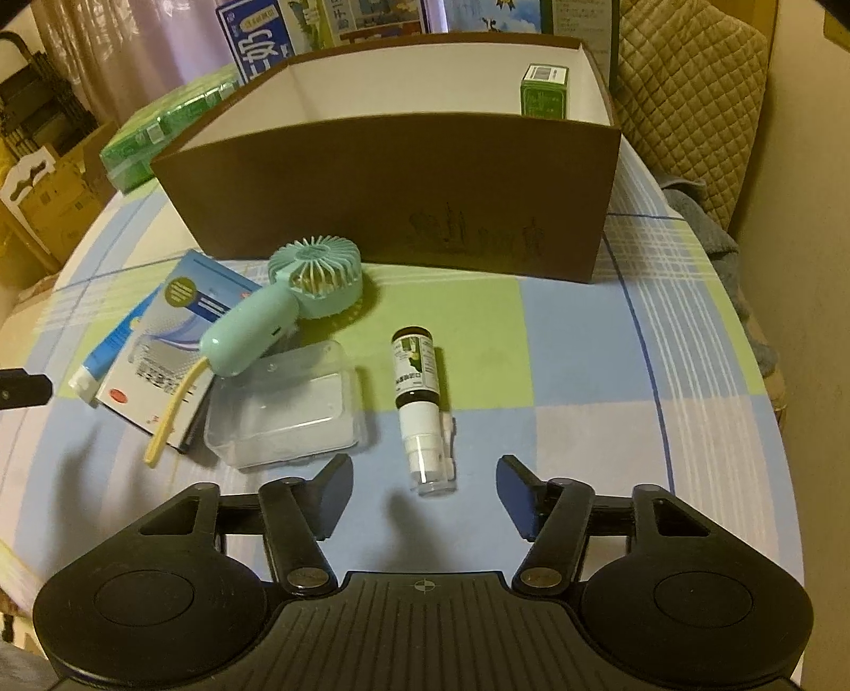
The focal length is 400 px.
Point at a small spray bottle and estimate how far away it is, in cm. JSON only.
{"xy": [423, 410], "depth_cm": 19.8}
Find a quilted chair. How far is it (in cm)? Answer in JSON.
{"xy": [686, 96], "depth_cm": 45.9}
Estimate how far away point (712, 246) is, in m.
0.51
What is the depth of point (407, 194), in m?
0.23
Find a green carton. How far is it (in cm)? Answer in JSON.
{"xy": [545, 91], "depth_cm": 19.4}
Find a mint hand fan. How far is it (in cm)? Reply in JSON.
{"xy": [290, 309], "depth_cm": 22.7}
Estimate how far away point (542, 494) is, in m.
0.10
